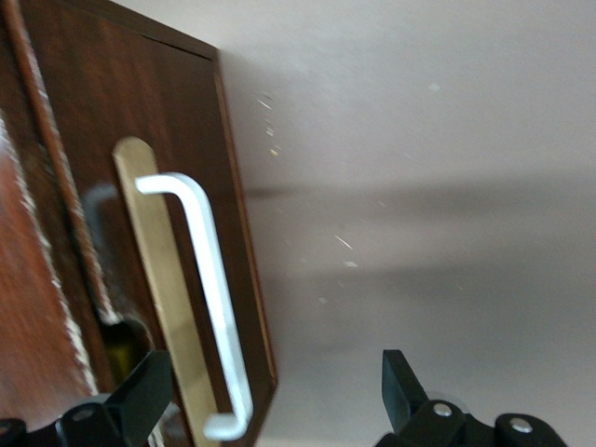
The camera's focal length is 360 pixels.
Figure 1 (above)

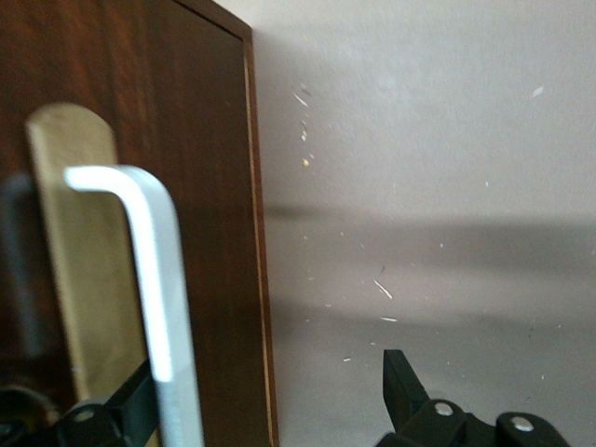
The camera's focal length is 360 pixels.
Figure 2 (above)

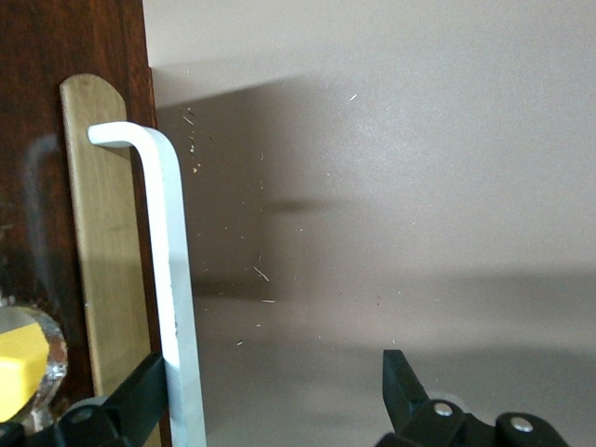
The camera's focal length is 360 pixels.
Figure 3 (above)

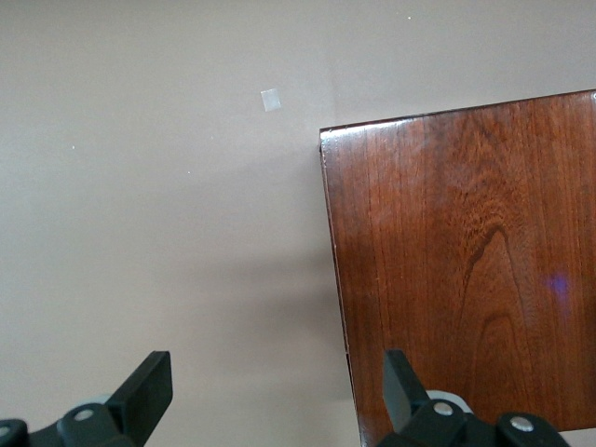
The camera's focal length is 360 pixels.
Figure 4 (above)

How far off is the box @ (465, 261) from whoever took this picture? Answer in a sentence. In this image, the depth of the box @ (465, 261) is roughly 35.1cm.
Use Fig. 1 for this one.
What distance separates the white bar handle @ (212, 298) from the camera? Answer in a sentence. The distance from the camera to the white bar handle @ (212, 298) is 19.6cm.
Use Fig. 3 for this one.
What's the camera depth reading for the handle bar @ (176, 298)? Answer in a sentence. The z-distance from the camera to the handle bar @ (176, 298) is 14.1cm.
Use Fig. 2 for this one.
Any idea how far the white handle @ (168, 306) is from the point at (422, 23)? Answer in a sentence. The Euclidean distance from the white handle @ (168, 306) to the point at (422, 23) measures 21.1cm.
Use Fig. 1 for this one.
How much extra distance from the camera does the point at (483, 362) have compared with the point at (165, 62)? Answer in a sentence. Subtracting the depth of the point at (165, 62) from that of the point at (483, 362) gives 11.5cm.
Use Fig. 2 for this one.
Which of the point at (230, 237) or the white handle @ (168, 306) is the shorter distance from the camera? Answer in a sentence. Comparing how far the point at (230, 237) and the white handle @ (168, 306) are from the camera, the nearer is the white handle @ (168, 306).
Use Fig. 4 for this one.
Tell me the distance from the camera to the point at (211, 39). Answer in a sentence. The camera is separated from the point at (211, 39) by 52.9cm.
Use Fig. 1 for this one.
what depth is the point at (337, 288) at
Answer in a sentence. In camera coordinates, the point at (337, 288) has a depth of 35.5cm.
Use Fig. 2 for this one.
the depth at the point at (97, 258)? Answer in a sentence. The z-distance from the camera to the point at (97, 258) is 12.9cm.
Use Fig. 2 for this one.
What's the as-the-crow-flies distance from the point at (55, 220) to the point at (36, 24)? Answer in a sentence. Going straight from the point at (55, 220) to the point at (36, 24) covers 6.1cm.
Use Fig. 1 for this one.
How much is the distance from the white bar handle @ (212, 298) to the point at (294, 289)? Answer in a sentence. Taking depth into account, the white bar handle @ (212, 298) and the point at (294, 289) are 17.5cm apart.
